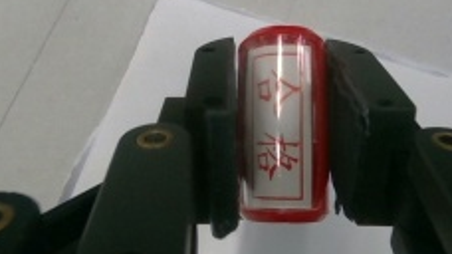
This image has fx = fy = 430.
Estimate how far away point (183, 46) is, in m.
0.17
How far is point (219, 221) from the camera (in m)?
0.09
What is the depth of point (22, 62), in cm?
17.1
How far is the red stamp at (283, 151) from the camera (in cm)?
10.4
